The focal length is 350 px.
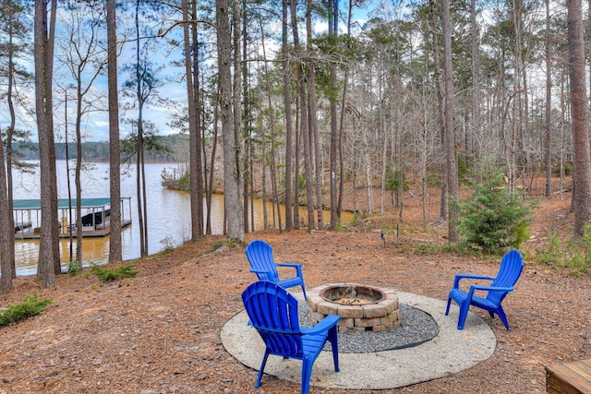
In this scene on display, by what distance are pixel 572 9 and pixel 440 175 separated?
8354 millimetres

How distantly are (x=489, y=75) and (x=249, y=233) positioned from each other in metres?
15.5

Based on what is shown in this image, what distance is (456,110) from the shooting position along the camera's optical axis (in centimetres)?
1898

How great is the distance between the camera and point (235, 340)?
10.8ft

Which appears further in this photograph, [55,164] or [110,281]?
[55,164]

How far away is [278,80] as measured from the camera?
1509 centimetres

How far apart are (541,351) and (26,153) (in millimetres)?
14814

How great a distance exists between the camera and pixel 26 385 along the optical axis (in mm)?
2602

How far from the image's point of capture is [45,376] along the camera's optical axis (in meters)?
2.73

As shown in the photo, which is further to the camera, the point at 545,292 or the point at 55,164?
the point at 55,164

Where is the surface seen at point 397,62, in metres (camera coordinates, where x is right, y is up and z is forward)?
(4.94, 6.53, 16.97)

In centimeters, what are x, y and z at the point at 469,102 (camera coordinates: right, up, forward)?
(946, 512, 1905)

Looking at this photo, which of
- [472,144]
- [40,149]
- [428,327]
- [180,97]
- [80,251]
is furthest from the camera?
[472,144]

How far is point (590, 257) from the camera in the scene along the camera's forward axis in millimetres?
5801

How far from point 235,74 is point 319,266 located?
483 cm

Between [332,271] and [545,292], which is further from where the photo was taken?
[332,271]

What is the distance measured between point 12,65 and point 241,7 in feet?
23.3

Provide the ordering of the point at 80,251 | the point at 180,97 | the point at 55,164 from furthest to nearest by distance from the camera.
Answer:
the point at 180,97, the point at 80,251, the point at 55,164

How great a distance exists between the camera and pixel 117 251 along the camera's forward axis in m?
10.8

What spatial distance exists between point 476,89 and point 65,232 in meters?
22.1

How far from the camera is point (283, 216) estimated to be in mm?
22609

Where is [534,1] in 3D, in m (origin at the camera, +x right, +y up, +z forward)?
(7.92, 6.50, 11.62)

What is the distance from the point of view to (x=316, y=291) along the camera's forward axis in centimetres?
401
